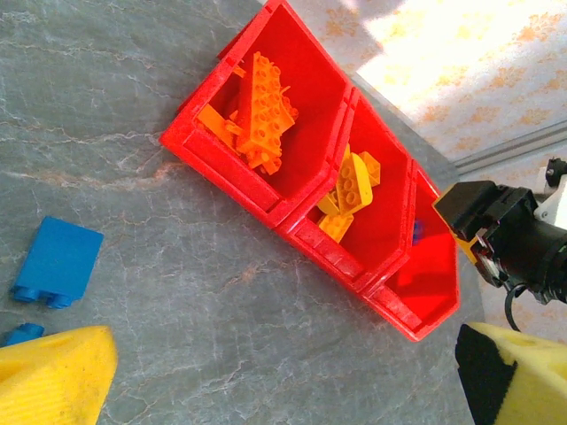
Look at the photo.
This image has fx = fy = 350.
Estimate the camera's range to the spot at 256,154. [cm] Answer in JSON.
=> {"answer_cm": 28.1}
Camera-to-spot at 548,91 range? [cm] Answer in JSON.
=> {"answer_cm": 60.7}
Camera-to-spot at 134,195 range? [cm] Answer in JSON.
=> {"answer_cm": 25.8}
